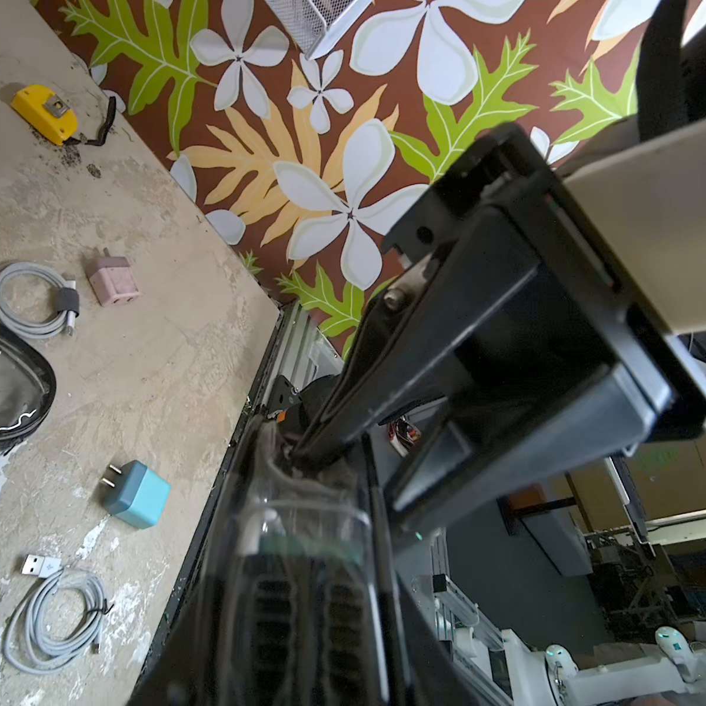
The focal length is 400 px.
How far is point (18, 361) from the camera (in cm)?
33.8
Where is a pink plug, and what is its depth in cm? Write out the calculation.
Position in the image: (108, 270)
Opposite edges: (102, 257), (122, 302)
Apparent span = sqrt((122 - 102)^2 + (302 - 257)^2) = 49 px
Actual span ≈ 5.1 cm
Distance from the camera = focal length * actual span / apparent span = 400 * 5.1 / 49 = 41.6 cm
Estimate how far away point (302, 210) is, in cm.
69.0
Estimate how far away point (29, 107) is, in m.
0.440
